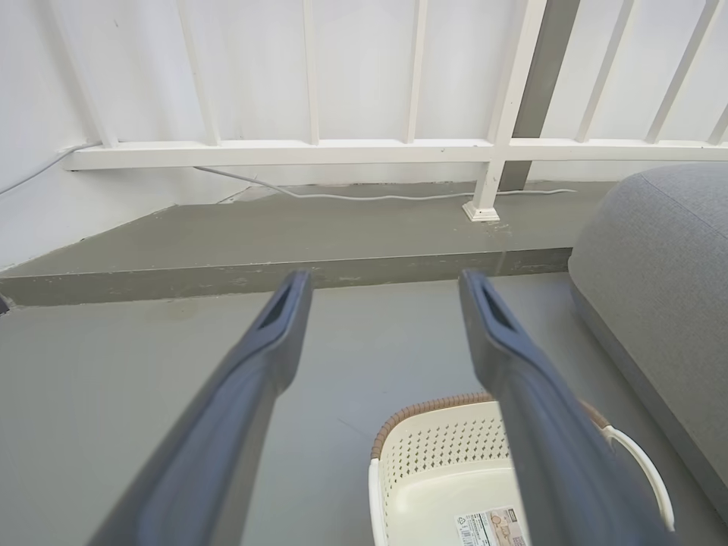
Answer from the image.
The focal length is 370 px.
1. Seen from the camera, which is farther off, pixel (461, 509) or pixel (459, 59)?
pixel (459, 59)
2. Quick check: how far is pixel (177, 403) from the basket located at (449, 470)? Give it in m. Roughly is fine. Just the number.
0.42
3. How far back from the lens is pixel (293, 451)? Give it in m. Roughly is fine. Just the number.
0.54
4. How much larger is the depth of pixel (444, 393) than that of the basket located at (449, 470)? Give it in m. Roughly is fine. Just the number.
0.11
